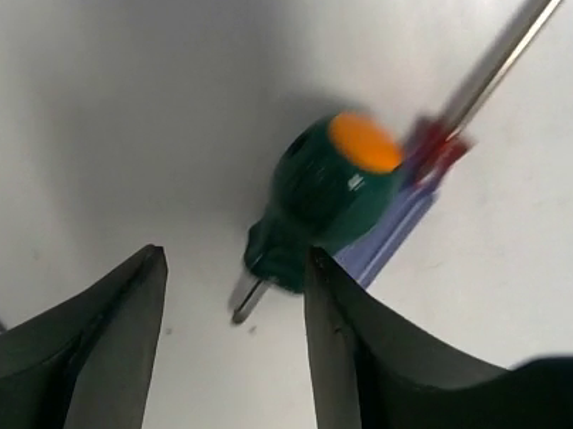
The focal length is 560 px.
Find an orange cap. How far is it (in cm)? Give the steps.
Position in the image: (368, 146)
Edges: (337, 116), (391, 170)
Size in pixels = √((391 - 337)² + (170 - 116)²) = 76 px
True size ≈ 2.1 cm
Distance from the camera = focal length · true size / size in pixels = 560 · 2.1 / 76 = 15.5 cm
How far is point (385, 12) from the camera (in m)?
0.154
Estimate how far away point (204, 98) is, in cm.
17.3
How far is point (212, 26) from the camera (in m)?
0.161
